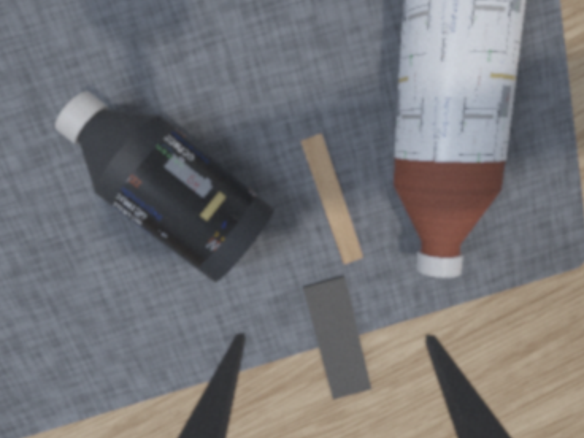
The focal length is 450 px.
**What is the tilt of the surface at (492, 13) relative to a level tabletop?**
6 deg.

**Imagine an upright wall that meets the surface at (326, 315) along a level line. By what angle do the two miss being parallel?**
90 deg.

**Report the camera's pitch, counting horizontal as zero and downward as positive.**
78 deg.

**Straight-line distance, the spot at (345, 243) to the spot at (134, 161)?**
0.156m.

